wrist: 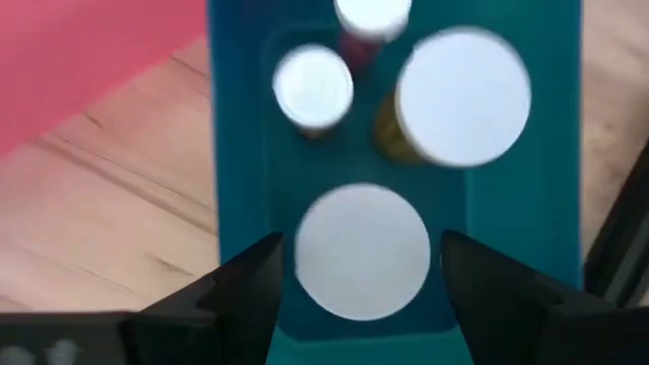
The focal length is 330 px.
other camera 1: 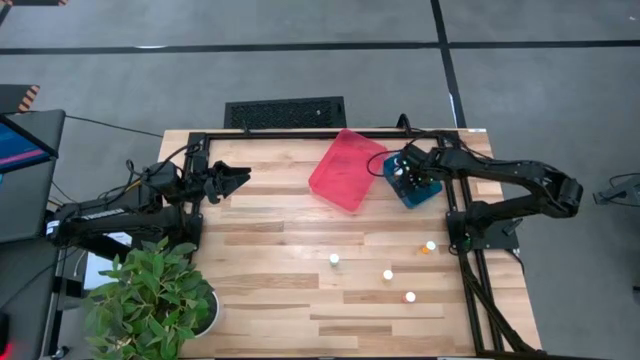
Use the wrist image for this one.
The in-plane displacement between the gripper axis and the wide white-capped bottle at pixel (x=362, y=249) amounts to 0.2cm right and 0.3cm down.
